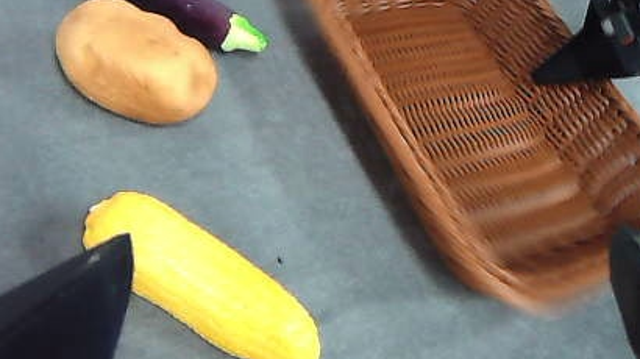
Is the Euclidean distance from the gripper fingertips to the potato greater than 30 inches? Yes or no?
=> No
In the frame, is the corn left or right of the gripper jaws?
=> Left
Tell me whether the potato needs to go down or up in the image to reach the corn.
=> Down
